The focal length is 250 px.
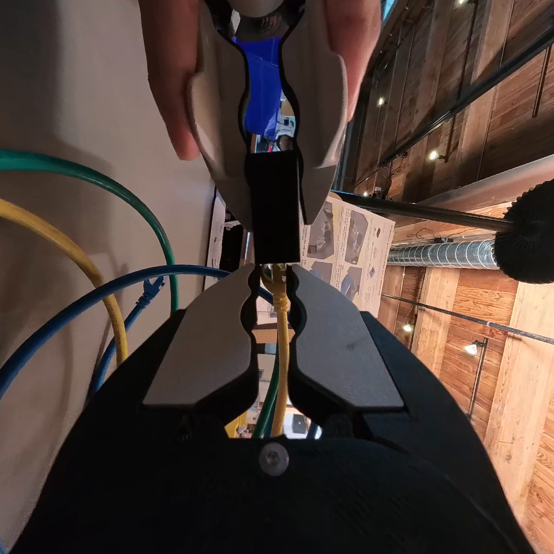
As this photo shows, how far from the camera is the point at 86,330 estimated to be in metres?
0.16

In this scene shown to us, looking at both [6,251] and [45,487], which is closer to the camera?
[45,487]

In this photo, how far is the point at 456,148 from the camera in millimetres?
3755

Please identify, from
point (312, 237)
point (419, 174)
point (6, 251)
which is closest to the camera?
point (6, 251)

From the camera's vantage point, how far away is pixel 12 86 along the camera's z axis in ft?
0.32

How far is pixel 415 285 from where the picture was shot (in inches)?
168.28

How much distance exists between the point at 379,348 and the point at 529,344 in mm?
2995

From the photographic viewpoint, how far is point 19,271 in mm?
107

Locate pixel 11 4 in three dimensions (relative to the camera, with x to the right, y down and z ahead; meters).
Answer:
(-0.096, -0.098, 0.093)

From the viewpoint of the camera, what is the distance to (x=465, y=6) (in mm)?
3942

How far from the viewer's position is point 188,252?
0.37 m

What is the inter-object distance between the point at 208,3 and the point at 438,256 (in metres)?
3.07

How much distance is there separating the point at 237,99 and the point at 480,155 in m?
4.34

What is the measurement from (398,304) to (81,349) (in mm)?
5024

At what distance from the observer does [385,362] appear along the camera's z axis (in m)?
0.07

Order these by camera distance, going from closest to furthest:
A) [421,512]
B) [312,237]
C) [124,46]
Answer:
[421,512], [124,46], [312,237]

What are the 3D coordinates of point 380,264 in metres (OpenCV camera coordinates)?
(0.295, -0.035, 0.723)

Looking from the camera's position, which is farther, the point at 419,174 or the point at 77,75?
the point at 419,174

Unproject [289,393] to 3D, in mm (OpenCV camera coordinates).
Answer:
(4, 38, 81)

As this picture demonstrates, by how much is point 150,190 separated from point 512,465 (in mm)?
3407

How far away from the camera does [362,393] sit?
0.216ft

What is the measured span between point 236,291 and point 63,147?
11.2cm

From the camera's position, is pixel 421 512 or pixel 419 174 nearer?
pixel 421 512
